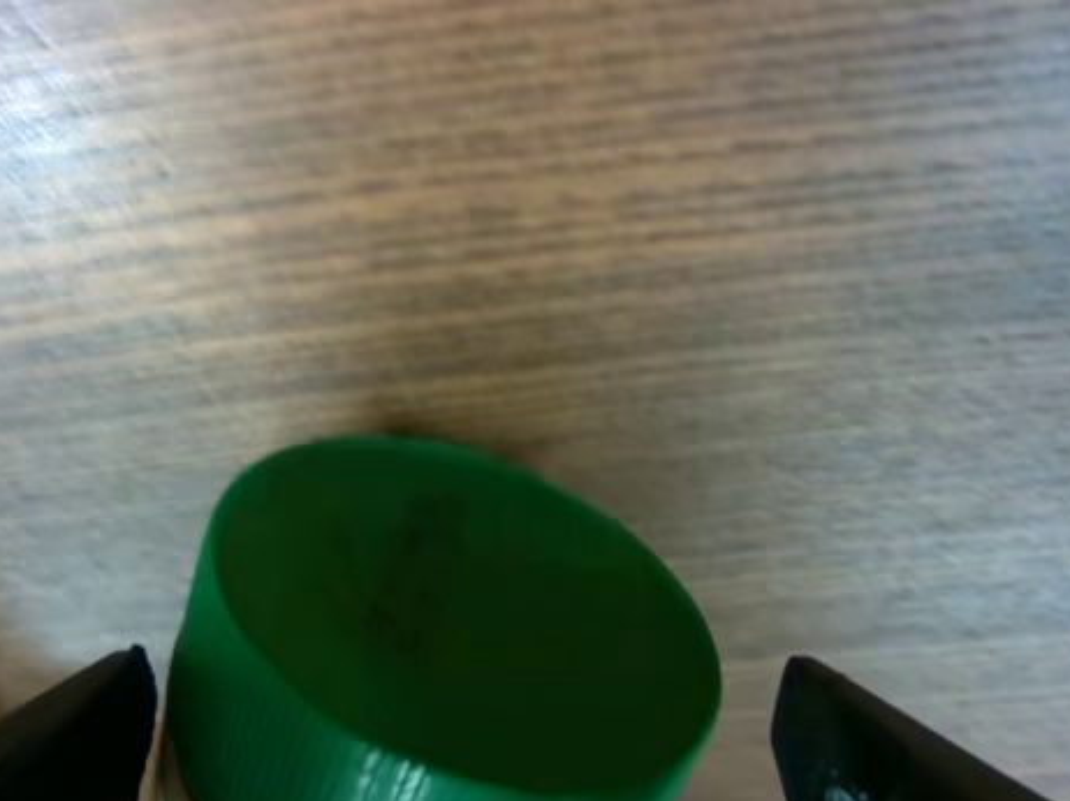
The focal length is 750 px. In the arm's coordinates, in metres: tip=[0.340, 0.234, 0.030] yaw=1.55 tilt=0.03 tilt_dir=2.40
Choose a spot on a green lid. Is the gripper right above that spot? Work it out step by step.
Green lid: at (448, 679)
Spot straight below the gripper: (459, 523)
Error right in the image: about -0.002 m
Error up in the image: about 0.015 m (measured in the arm's xy plane; from this camera angle, the point appears below the landing spot)
Image right, in the arm's axes = (cos(yaw), sin(yaw)) = (cos(1.55), sin(1.55)) = (0.021, 1.000)
Image up, in the arm's axes = (-sin(yaw), cos(yaw)) = (-1.000, 0.021)
Move = error right * image right + error up * image up = -0.002 * (0.021, 1.000) + 0.015 * (-1.000, 0.021) = (-0.015, -0.002) m
New position = tip + move = (0.340, 0.234) + (-0.015, -0.002) = (0.325, 0.232) m
Distance to move = sqrt((-0.015)^2 + (-0.002)^2) = 0.015 m
Lined up (within 0.02 m)? 0.015 < 0.02, so yes
